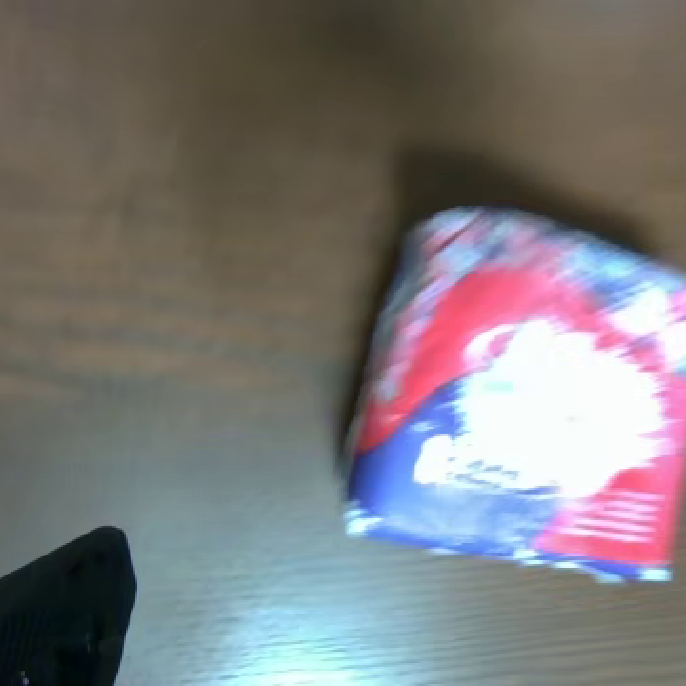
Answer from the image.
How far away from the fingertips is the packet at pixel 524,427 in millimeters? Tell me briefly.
127 millimeters in a straight line.
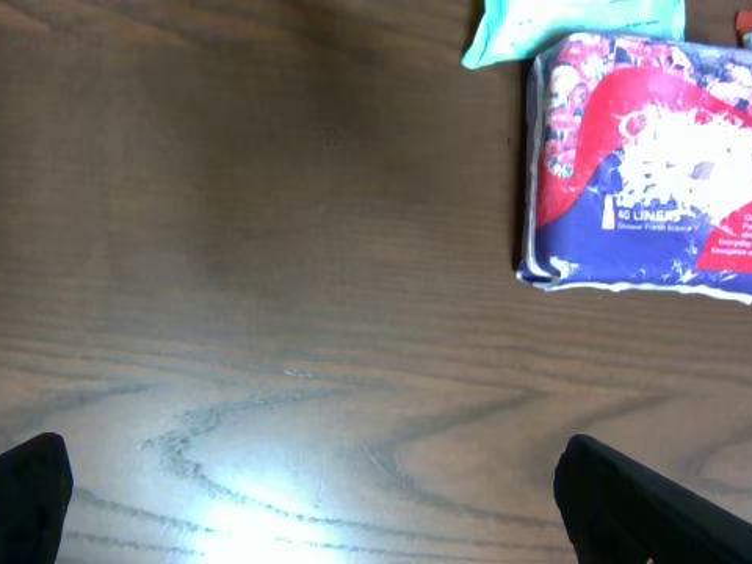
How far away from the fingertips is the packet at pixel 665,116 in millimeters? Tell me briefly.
249 millimeters in a straight line.
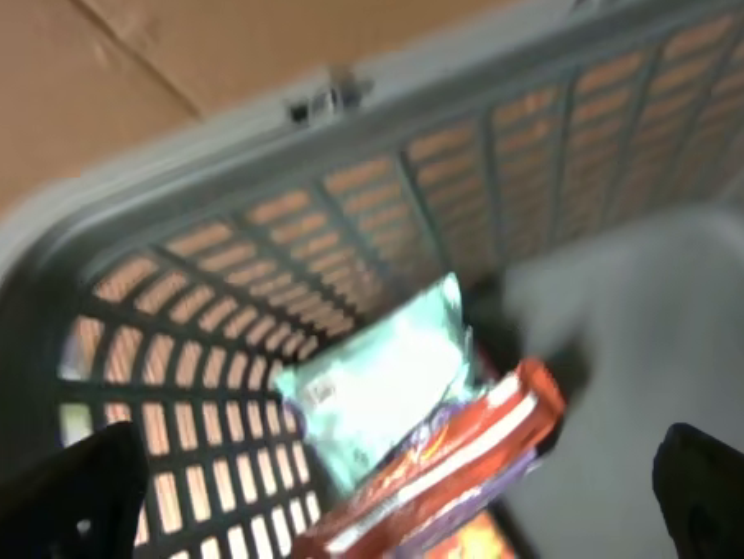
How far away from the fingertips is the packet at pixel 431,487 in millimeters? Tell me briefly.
227 millimeters in a straight line.
